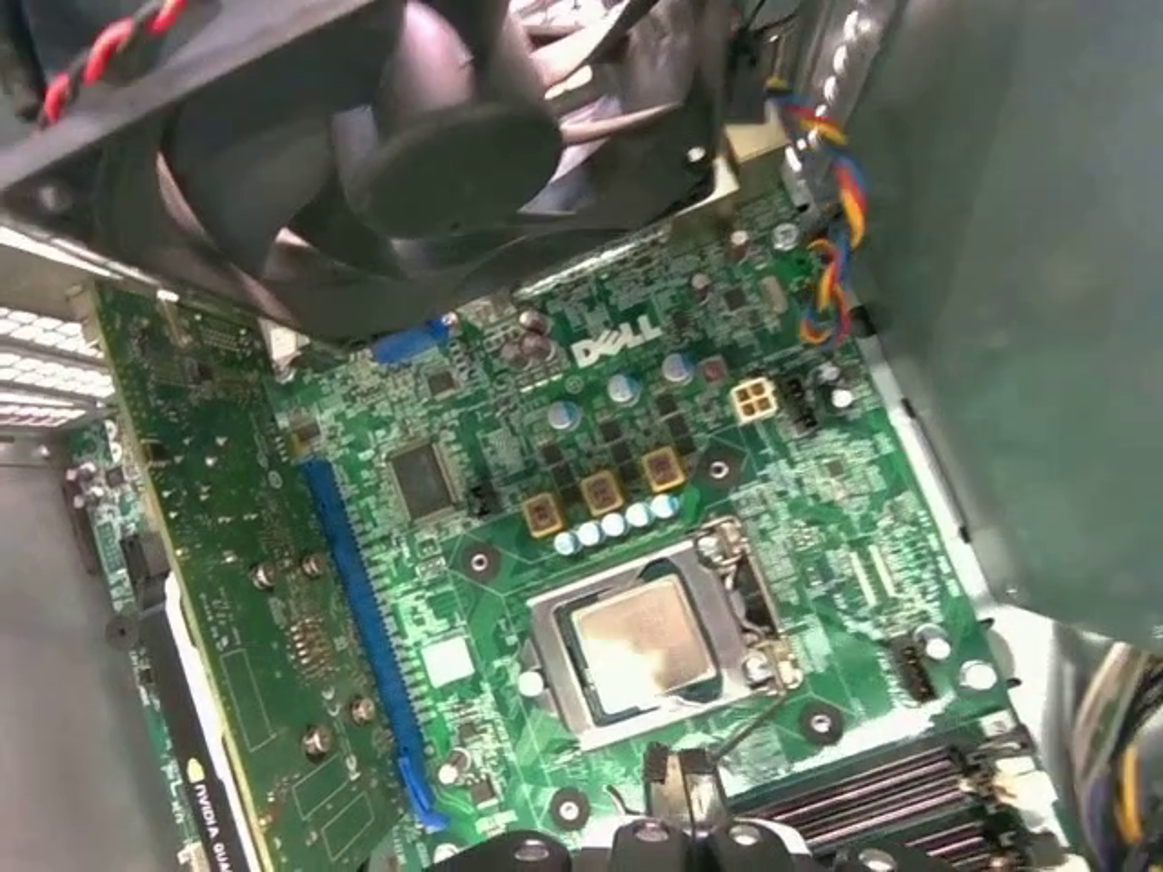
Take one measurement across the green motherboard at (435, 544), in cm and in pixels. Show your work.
Physical size ≈ 18.2 cm
Opposite edges: (185, 601), (896, 441)
Size in pixels = √((896 - 185)² + (601 - 441)²) = 729 px
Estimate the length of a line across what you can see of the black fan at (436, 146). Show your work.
Physical size ≈ 9.8 cm
Opposite edges: (143, 264), (727, 31)
Size in pixels = √((727 - 143)² + (264 - 31)²) = 629 px
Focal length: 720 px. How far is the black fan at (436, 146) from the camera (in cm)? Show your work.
Distance from the camera = focal length × physical size / size in pixels = 720 × 9.8 / 629 = 11.2 cm
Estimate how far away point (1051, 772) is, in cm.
19.6
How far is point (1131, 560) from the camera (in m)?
0.133
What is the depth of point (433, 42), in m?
0.093
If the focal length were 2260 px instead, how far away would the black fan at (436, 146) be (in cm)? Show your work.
Distance from the camera = focal length × physical size / size in pixels = 2260 × 9.8 / 629 = 35.2 cm
